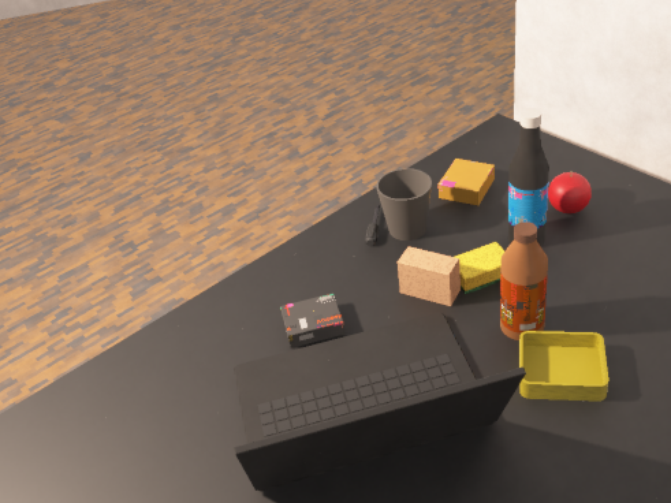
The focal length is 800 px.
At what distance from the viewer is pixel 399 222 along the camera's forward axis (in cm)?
128.3

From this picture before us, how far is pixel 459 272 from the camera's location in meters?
1.182

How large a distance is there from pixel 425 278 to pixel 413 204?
14.2 cm

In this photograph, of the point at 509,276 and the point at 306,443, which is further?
the point at 509,276

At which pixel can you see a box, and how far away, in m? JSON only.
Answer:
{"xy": [429, 275], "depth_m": 1.161}

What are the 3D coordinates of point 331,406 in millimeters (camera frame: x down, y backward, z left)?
(202, -1047, 5)

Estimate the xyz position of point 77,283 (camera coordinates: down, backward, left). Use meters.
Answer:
(0.093, -2.392, 0.748)

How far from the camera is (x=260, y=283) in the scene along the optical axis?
1.275 meters

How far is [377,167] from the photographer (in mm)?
2682

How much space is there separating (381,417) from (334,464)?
0.529ft

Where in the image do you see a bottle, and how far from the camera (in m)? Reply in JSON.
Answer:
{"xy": [529, 178], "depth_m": 1.172}

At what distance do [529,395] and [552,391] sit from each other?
0.031 m

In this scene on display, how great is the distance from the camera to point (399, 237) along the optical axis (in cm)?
131.1

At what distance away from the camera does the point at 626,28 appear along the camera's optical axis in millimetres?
1339

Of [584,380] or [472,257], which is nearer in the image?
[584,380]

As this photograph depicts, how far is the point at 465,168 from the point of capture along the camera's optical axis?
1.401 m

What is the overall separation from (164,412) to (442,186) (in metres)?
0.596

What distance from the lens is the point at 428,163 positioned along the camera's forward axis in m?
1.483

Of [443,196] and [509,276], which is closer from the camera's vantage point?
[509,276]

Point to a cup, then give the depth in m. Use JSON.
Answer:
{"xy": [409, 212], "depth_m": 1.265}
